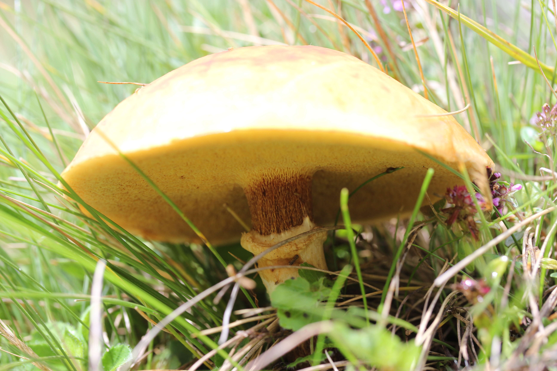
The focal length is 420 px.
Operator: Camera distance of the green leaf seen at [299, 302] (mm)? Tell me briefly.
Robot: 95 millimetres from the camera.
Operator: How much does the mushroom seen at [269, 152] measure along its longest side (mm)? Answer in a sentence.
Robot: That's around 87 millimetres.
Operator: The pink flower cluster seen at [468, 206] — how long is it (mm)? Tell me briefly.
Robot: 19 millimetres.
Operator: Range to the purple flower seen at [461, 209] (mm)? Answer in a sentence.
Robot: The depth is 98 millimetres.
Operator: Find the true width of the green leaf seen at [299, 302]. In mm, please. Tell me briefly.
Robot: About 13 millimetres.
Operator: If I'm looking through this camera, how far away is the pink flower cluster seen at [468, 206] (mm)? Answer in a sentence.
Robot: The pink flower cluster seen at [468, 206] sits about 98 millimetres away.
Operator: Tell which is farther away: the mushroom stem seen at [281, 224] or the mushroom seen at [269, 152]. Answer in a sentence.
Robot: The mushroom stem lies farther out.
